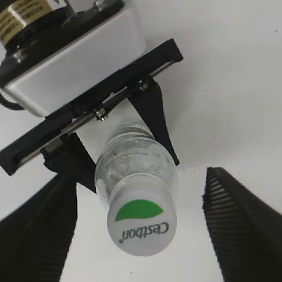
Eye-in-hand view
what depth is the cap at (141,228) at
A rough figure will do. Its depth is about 0.13 metres.
Determine whether the gripper is lined up with the cap at (141,228) to a tolerance of 0.009 metres. no
